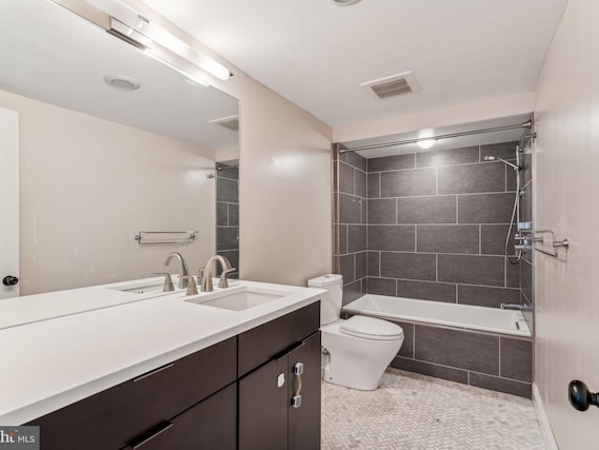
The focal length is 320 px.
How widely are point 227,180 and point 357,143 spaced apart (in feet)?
5.52

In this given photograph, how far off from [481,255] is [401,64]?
2.19m

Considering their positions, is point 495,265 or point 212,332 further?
point 495,265

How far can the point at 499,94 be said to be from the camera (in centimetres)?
234

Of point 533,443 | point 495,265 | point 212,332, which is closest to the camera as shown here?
point 212,332

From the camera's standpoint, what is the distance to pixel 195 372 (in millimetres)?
938

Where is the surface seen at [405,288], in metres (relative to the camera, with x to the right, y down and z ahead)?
(1.21, 0.72, 3.60)

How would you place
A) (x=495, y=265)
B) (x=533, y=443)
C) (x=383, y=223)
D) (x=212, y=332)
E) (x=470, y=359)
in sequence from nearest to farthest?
(x=212, y=332)
(x=533, y=443)
(x=470, y=359)
(x=495, y=265)
(x=383, y=223)

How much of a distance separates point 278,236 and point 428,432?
155cm

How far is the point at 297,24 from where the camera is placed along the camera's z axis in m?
1.58

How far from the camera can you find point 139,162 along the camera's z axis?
57.7 inches

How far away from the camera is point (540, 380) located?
6.55ft

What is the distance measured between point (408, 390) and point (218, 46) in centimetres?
268

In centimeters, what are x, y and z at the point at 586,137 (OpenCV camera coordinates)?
(102, -31, 112)

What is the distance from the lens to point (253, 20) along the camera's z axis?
156 centimetres

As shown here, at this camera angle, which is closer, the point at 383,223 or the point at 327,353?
the point at 327,353

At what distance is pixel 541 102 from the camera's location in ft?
6.43

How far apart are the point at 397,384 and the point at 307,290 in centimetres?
146

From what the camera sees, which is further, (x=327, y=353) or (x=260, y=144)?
(x=327, y=353)

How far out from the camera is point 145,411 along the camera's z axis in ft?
2.65

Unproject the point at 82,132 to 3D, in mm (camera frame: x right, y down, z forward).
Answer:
(-839, -359, 1245)

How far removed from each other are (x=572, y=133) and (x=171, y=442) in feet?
5.94

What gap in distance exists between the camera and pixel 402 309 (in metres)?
3.54
